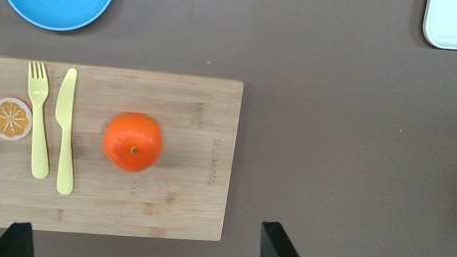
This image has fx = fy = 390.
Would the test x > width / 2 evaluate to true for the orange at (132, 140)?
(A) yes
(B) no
B
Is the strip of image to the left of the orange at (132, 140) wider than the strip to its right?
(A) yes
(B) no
B
